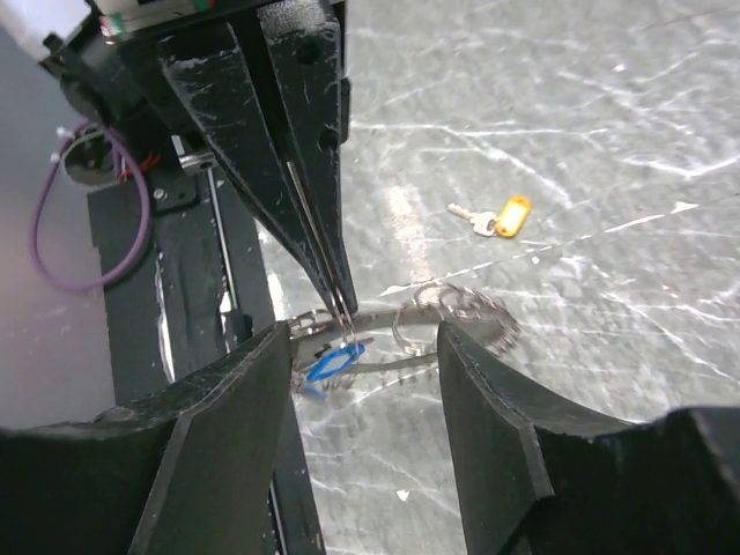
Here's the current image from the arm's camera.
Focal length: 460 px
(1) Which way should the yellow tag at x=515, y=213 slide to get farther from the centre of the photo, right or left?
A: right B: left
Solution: A
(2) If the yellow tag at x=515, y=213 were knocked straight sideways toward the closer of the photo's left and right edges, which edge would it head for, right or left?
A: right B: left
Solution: A
